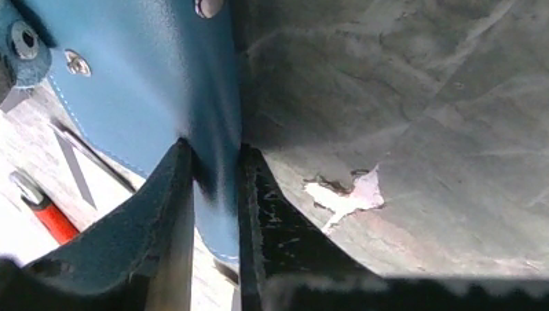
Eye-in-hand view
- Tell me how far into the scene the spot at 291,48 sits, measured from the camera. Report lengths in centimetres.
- It's about 11.5 centimetres away.
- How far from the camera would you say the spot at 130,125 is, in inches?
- Around 6.2 inches.
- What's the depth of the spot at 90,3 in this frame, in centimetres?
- About 11.1 centimetres from the camera.
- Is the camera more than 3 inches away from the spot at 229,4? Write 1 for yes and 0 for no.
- 1
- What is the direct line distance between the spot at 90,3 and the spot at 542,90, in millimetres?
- Around 81 millimetres, point to point.
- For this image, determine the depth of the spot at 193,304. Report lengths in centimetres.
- It's roughly 38.9 centimetres from the lens.
